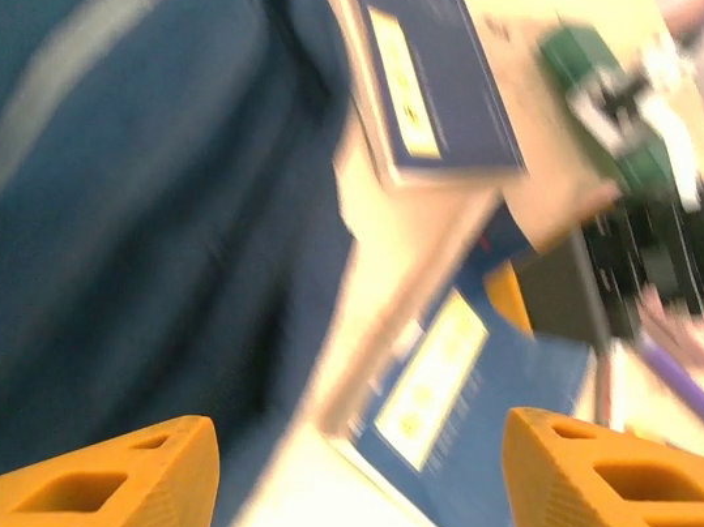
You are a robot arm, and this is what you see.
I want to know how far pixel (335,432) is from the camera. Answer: I'd say 9.7 in.
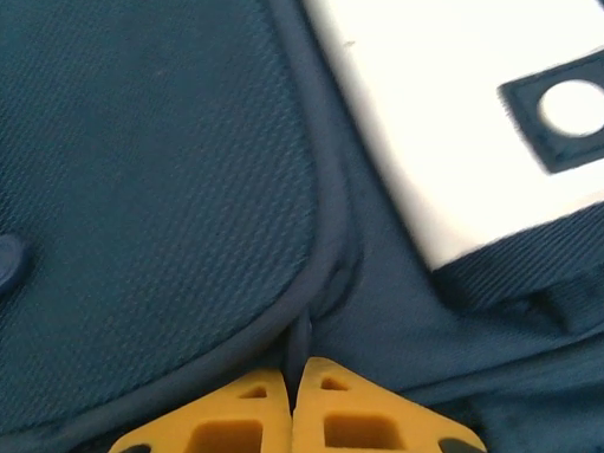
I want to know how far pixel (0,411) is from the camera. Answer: I'd say 3.7 in.
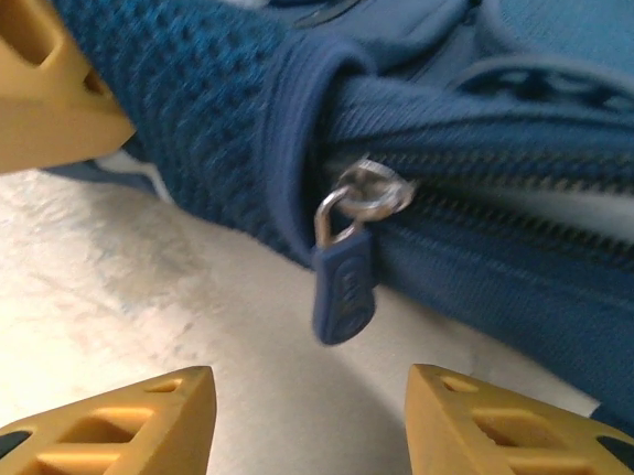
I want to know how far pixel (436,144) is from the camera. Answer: I'd say 2.4 in.
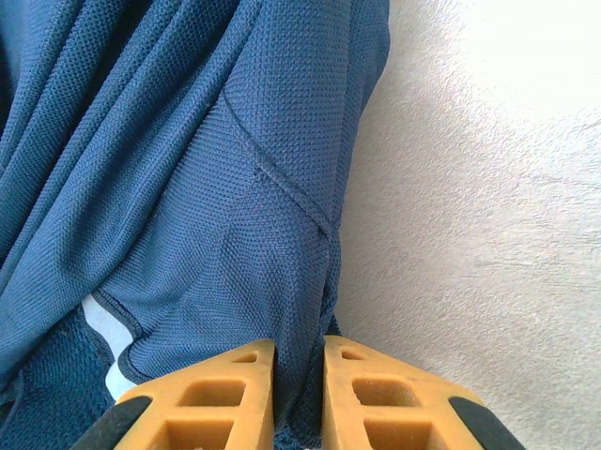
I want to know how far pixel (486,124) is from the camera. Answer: I'd say 4.1 in.
